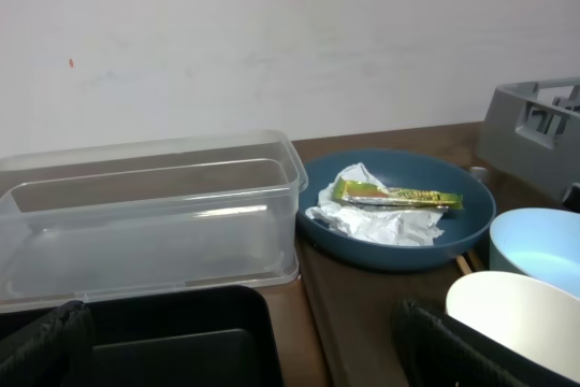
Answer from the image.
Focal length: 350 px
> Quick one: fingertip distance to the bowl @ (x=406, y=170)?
405 mm
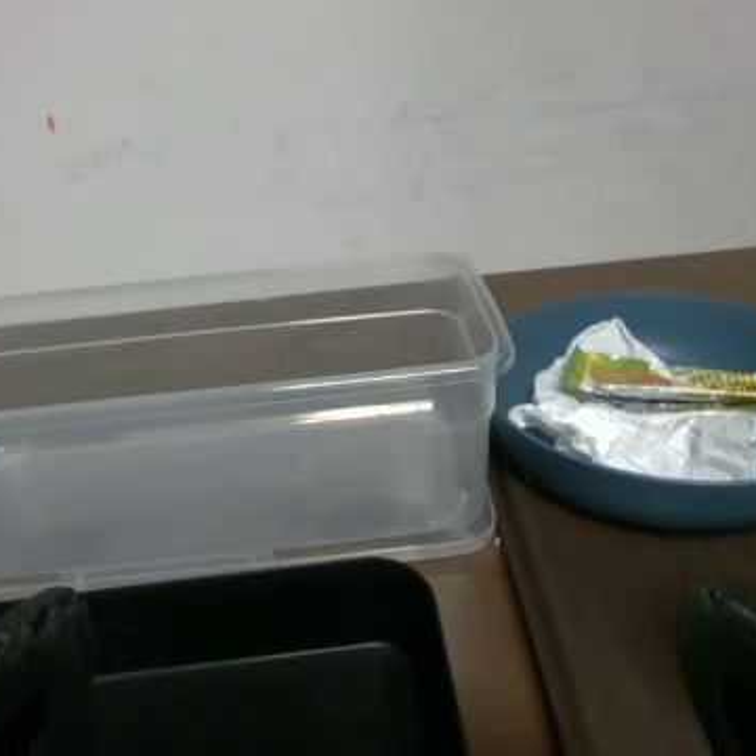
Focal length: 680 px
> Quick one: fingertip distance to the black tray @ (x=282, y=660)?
216 mm
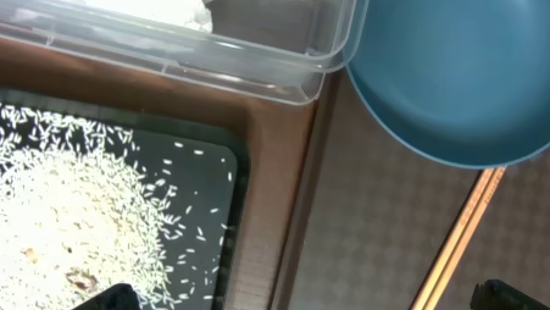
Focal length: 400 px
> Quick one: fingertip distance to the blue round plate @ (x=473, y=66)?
303 mm
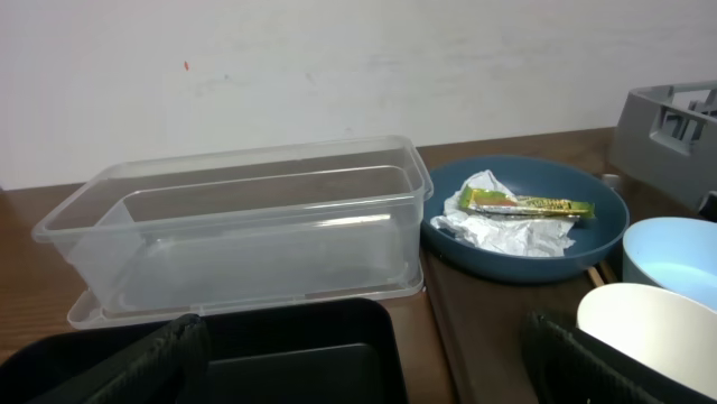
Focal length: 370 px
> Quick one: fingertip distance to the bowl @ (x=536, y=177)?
405 mm
